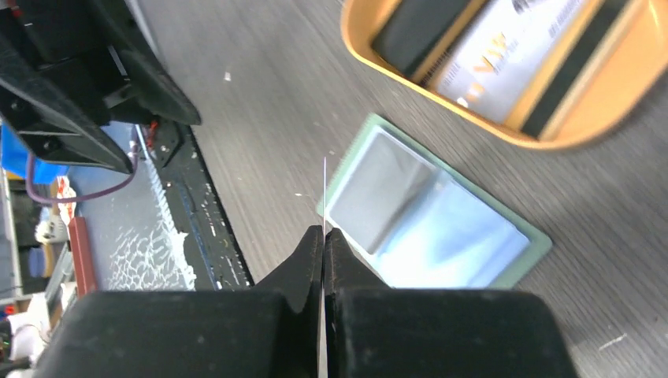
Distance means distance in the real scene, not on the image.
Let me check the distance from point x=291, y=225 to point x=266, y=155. 84 millimetres
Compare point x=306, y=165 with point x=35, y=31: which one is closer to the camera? Point x=35, y=31
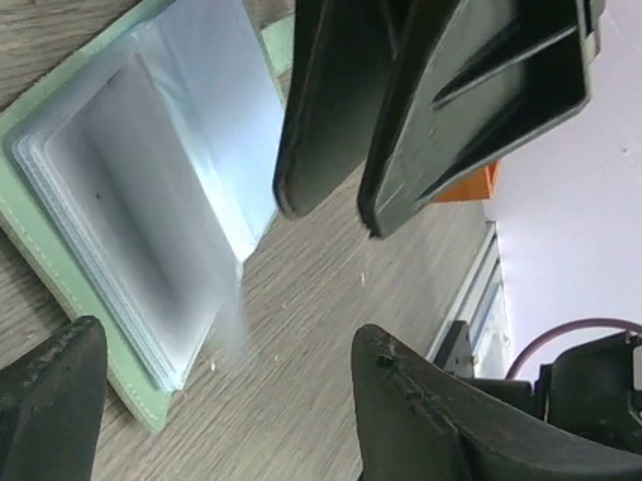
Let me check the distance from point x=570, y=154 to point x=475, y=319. 201 millimetres
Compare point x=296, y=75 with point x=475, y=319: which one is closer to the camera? Point x=296, y=75
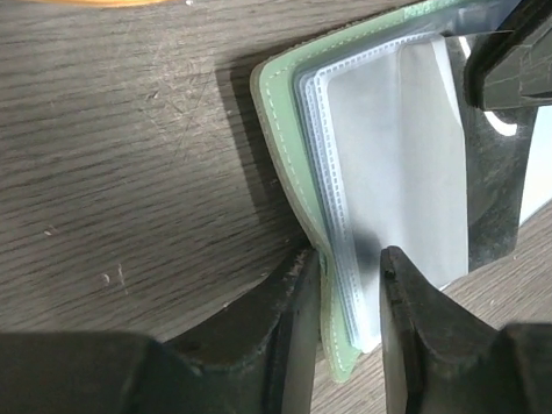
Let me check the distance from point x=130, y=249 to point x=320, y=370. 84 millimetres
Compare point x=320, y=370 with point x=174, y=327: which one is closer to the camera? Point x=174, y=327
